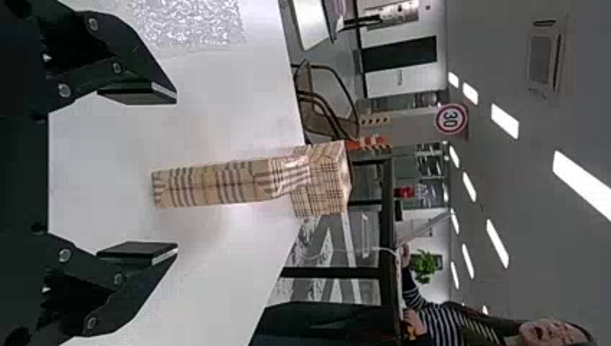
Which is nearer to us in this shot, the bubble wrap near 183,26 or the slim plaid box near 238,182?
slim plaid box
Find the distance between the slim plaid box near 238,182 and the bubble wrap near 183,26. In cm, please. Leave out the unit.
16.0
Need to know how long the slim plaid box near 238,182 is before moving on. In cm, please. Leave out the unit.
14.0
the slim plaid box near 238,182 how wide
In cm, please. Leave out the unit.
3.0
